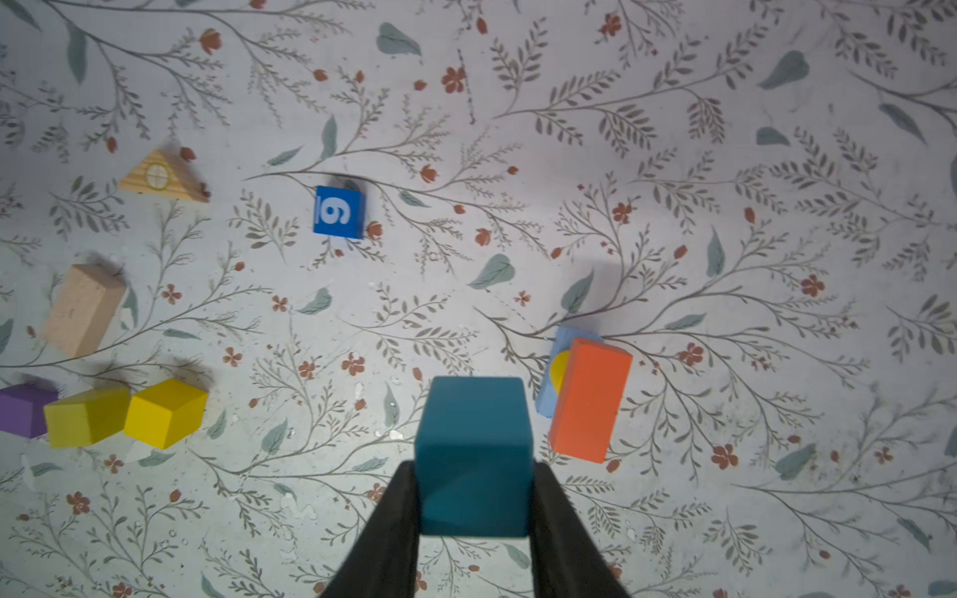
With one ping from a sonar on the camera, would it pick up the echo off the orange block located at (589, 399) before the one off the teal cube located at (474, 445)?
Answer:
no
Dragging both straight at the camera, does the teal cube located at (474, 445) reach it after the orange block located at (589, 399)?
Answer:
no
